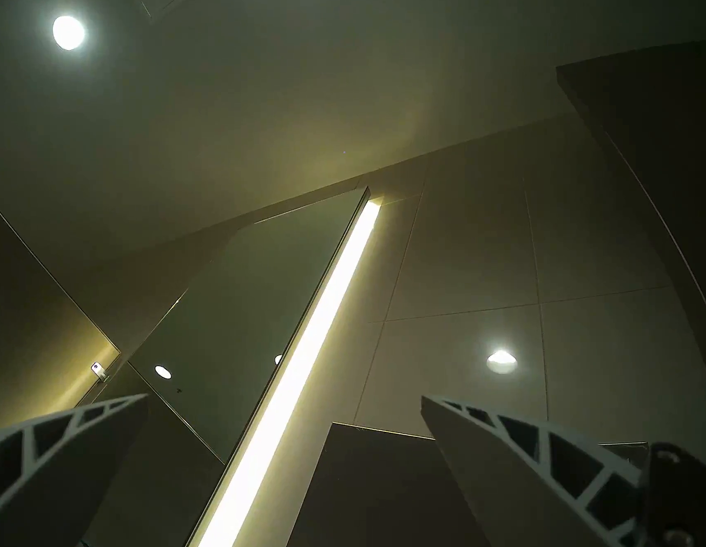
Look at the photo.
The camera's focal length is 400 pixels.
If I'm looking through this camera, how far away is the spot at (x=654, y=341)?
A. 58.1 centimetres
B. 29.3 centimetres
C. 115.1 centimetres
A
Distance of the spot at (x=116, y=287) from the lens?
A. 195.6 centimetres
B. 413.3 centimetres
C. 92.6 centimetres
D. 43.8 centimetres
A
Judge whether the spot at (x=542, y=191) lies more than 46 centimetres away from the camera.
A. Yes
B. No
A
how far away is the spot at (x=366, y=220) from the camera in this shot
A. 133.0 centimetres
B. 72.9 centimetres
A
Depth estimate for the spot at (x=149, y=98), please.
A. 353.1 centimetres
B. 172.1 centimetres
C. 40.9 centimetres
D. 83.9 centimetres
B
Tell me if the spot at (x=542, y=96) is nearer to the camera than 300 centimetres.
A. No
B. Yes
B
